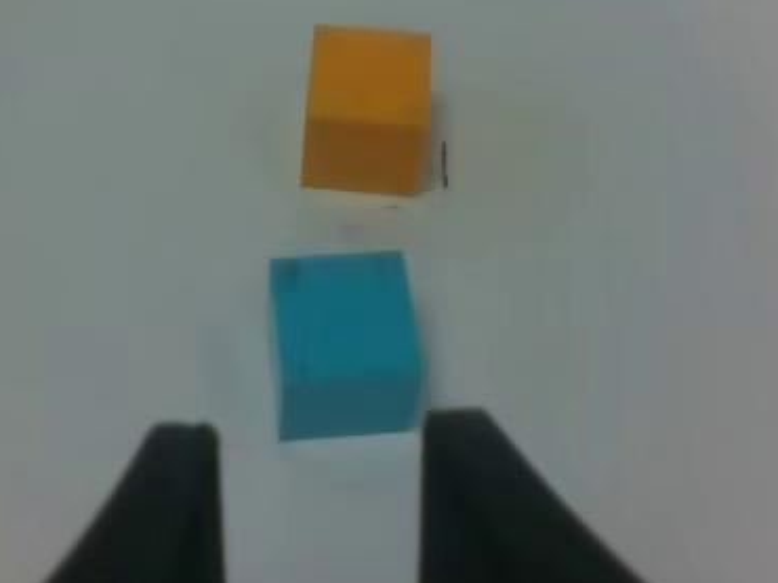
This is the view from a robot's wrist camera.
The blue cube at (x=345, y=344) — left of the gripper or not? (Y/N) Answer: N
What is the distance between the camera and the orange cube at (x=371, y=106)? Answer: 0.405 m
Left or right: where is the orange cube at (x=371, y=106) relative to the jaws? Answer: Right
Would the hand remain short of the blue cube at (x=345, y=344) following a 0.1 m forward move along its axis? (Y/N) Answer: Y
